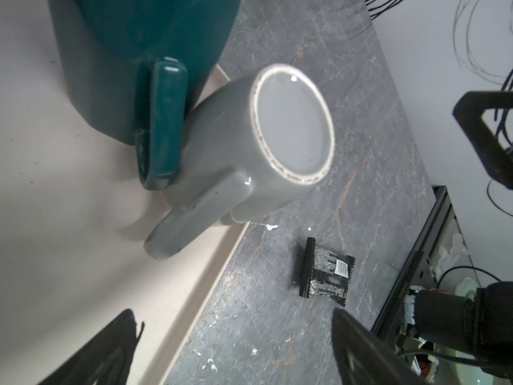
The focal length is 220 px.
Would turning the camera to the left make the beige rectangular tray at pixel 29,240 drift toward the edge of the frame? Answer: no
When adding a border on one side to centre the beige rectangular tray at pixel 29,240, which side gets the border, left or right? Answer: left
